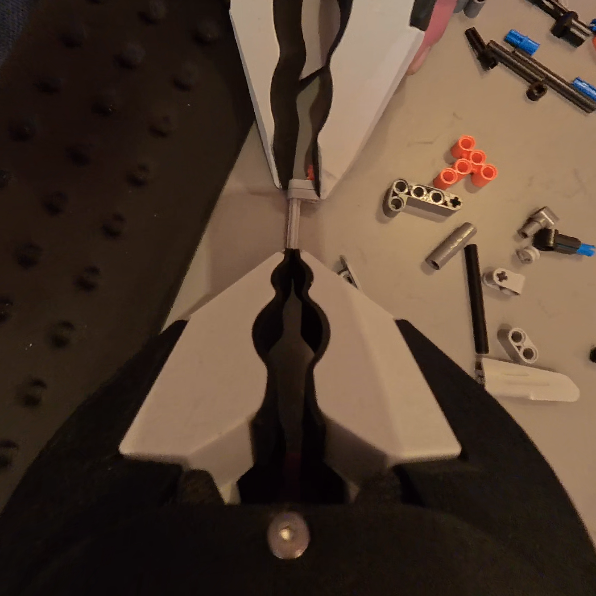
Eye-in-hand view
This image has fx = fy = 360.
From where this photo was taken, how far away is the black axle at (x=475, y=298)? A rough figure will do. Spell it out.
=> fifteen centimetres
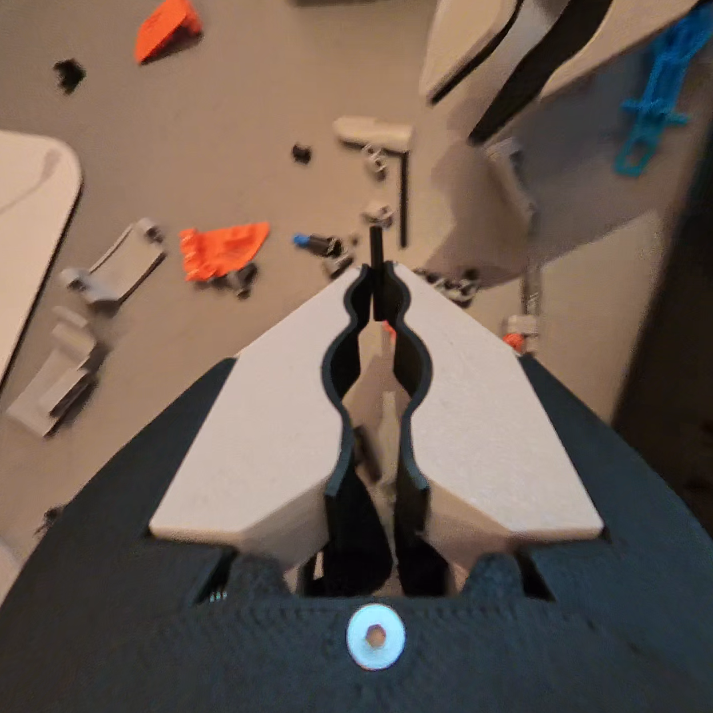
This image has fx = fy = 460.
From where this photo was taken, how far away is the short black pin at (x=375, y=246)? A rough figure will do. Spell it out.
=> fifteen centimetres
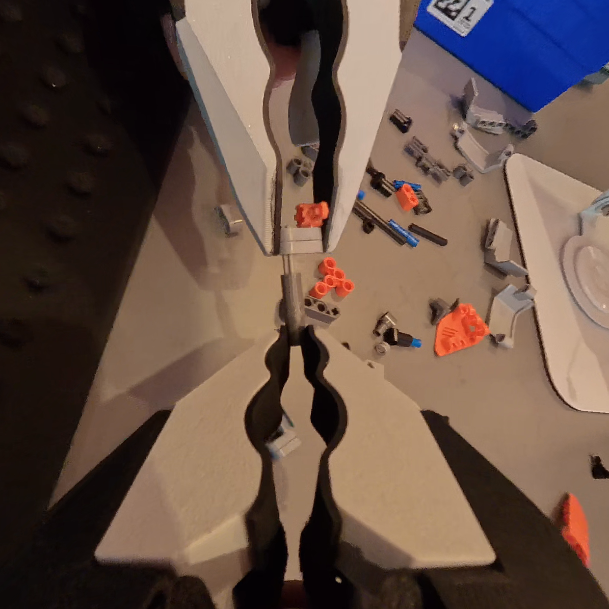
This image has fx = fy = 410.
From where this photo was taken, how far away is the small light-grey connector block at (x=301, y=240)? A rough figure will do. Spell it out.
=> fourteen centimetres
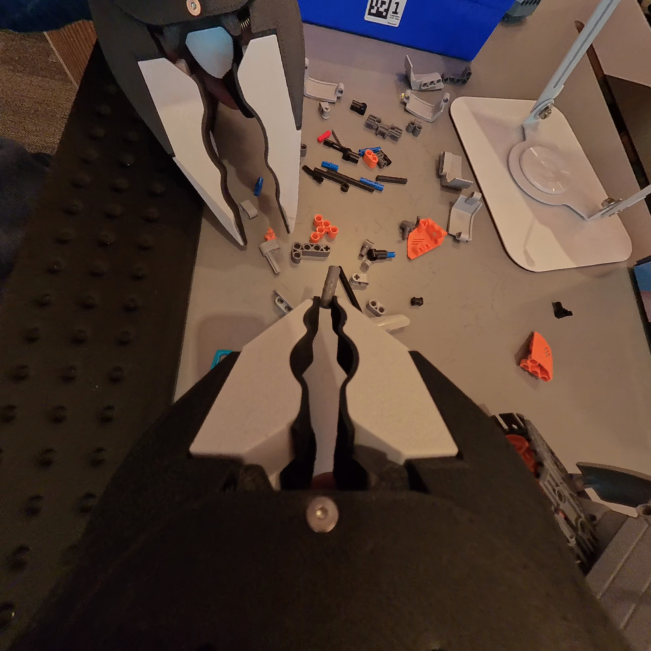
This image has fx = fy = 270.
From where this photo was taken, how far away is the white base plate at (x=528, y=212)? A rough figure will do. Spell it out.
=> twenty-nine centimetres
